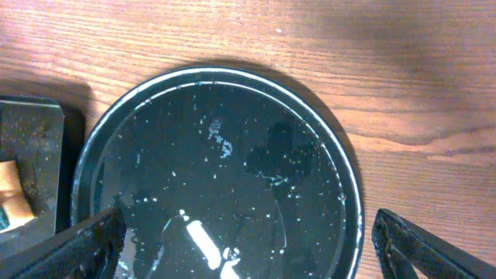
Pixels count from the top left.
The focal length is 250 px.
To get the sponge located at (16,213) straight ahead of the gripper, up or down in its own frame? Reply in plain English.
To aim directly at the sponge located at (16,213), the end effector must shift, in its own frame, down.
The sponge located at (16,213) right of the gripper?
no
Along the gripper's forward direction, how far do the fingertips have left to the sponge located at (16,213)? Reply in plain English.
The approach-axis offset between the TCP and the sponge located at (16,213) is 18.7 cm.
